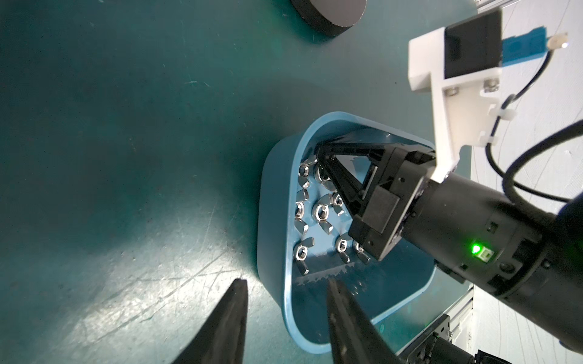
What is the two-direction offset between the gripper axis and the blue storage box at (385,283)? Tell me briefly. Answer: Move 109 millimetres right and 117 millimetres down.
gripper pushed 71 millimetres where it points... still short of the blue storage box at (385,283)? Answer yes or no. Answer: Yes
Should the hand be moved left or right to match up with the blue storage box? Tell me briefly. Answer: Right, as far as I can tell.
